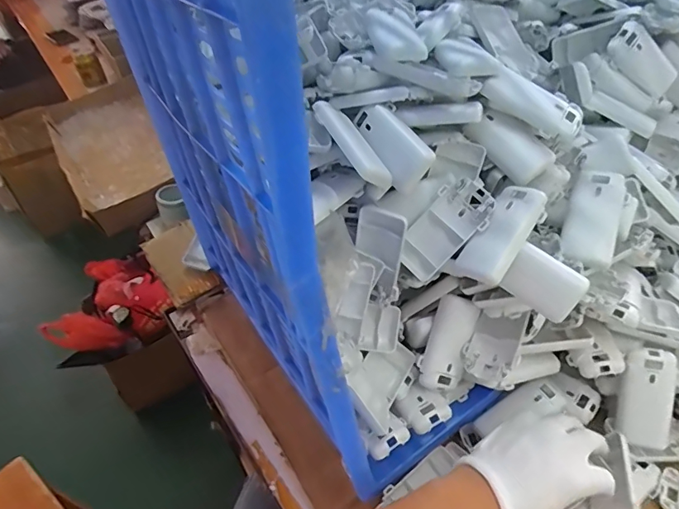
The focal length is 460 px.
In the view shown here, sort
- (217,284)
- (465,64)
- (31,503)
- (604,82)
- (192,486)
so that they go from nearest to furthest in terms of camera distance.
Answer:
1. (465,64)
2. (604,82)
3. (217,284)
4. (31,503)
5. (192,486)

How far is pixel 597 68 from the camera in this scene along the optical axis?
536 millimetres

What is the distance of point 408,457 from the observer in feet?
1.466

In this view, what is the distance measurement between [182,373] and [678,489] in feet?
3.529

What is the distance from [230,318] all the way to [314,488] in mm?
240

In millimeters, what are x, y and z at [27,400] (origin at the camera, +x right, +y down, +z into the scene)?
(-992, 465, 1478)

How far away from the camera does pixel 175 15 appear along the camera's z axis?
284 mm

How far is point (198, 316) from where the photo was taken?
2.096ft

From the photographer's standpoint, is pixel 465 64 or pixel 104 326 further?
pixel 104 326

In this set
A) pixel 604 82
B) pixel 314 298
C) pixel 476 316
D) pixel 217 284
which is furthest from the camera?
pixel 217 284

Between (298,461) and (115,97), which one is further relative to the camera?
(115,97)

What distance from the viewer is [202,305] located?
2.124ft

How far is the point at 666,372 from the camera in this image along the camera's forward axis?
434 millimetres

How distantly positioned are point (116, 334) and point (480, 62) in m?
1.098

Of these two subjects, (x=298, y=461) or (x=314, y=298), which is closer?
(x=314, y=298)

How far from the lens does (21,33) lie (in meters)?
1.972

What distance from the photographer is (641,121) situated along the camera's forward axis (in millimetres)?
503

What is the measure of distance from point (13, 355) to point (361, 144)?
1596 mm

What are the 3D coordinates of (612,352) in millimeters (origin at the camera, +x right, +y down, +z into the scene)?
(264, 95, 448)

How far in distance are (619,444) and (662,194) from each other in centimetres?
24.3

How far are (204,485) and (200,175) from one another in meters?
1.120

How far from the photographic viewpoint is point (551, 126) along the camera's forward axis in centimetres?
40.9

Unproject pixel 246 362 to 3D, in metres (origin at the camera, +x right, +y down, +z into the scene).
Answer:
(-0.117, 0.135, 0.581)
